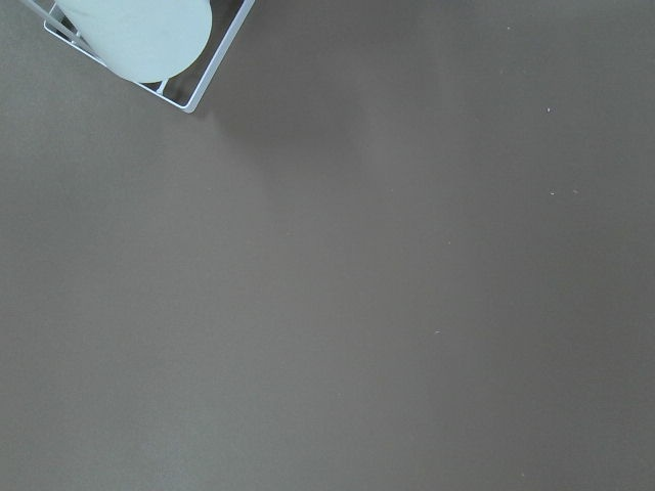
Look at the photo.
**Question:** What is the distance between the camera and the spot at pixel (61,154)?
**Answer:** Depth: 385 mm.

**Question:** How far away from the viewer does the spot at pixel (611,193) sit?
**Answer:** Depth: 373 mm.

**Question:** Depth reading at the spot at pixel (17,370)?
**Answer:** 390 mm.

